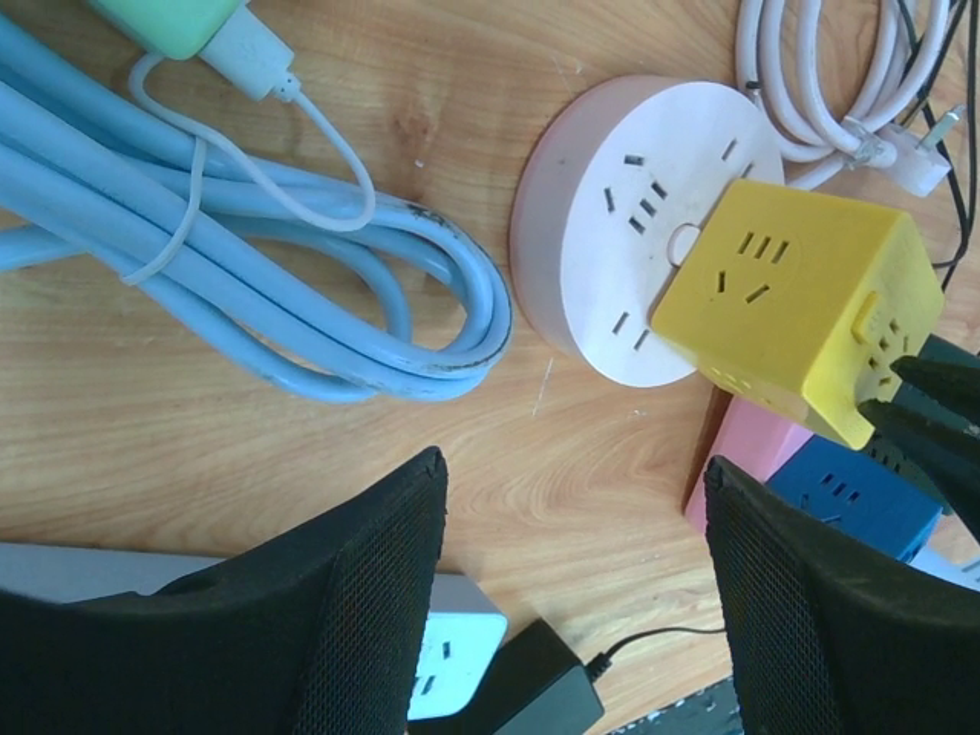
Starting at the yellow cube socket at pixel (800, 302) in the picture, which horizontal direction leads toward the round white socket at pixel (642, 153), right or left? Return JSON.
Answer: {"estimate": "left"}
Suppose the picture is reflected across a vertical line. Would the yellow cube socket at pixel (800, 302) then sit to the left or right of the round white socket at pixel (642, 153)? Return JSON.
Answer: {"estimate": "left"}
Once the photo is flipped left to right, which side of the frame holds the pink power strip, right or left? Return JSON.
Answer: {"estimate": "left"}
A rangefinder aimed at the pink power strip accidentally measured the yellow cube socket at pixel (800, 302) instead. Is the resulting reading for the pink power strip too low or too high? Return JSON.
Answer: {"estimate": "too low"}
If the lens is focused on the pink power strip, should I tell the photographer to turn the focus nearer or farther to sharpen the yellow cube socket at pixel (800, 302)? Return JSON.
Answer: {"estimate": "nearer"}
